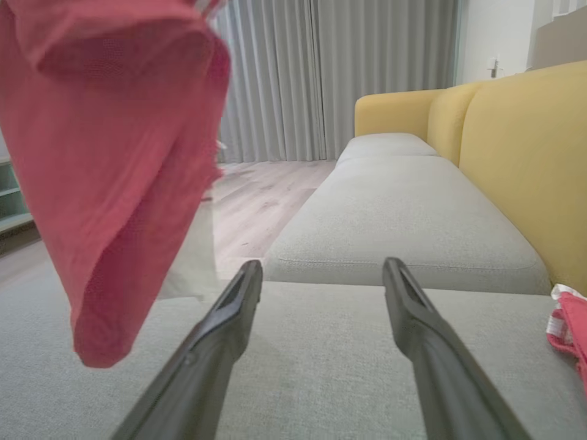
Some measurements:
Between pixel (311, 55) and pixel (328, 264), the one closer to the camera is pixel (328, 264).
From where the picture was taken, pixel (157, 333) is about 0.351 meters away.
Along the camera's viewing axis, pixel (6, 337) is 0.384 meters out.
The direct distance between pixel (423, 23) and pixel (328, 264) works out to 3.439 meters.
